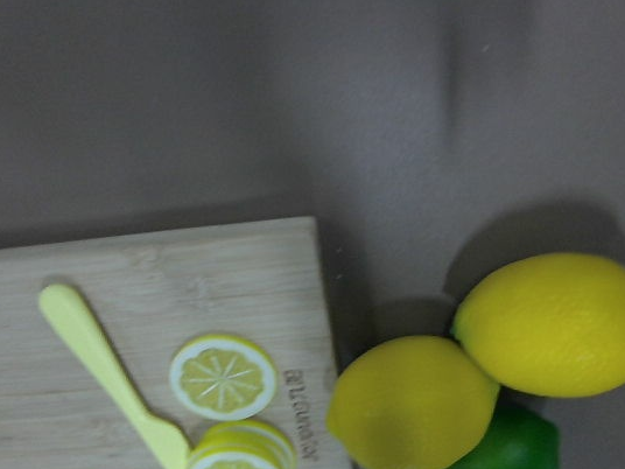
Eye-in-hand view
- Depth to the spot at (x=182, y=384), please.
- Looks like 30.0 cm.
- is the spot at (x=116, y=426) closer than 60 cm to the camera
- yes
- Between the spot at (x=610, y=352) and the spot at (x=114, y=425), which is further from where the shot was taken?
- The spot at (x=114, y=425) is the more distant one.
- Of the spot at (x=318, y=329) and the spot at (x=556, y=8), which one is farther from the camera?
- I think the spot at (x=318, y=329).
